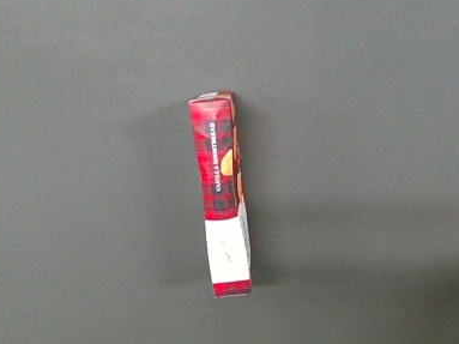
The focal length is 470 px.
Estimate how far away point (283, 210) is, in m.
0.584
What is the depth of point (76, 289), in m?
0.630
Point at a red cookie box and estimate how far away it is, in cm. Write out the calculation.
Pixel: (223, 195)
Edges: (209, 94), (233, 294)
Size in the image = sqrt((233 - 209)**2 + (294 - 94)**2) = 201 px
Physical size ~ 21.4 cm
Depth = focal length * physical size / size in the image = 470 * 21.4 / 201 = 50.0 cm
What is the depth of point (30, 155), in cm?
57.4
